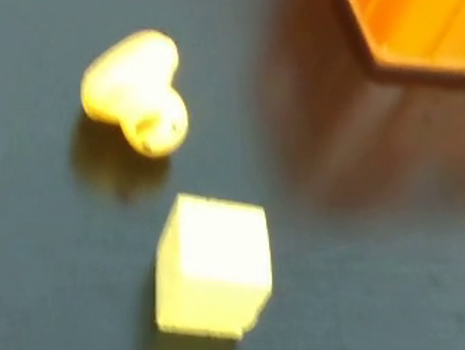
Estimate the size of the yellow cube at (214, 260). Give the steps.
True span ≈ 5.3 cm
Edge pixels: (207, 334), (221, 201)
Span in pixels = √((221 − 207)² + (334 − 201)²) = 134 px
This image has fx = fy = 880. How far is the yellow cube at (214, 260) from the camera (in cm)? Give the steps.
Distance = focal length × true span / span in pixels = 880 × 5.3 / 134 = 34.8 cm
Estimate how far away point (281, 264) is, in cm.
39.5
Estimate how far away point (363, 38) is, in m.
0.54
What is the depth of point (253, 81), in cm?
47.5
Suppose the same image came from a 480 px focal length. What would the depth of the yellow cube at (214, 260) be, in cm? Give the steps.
Distance = focal length × true span / span in pixels = 480 × 5.3 / 134 = 19.0 cm
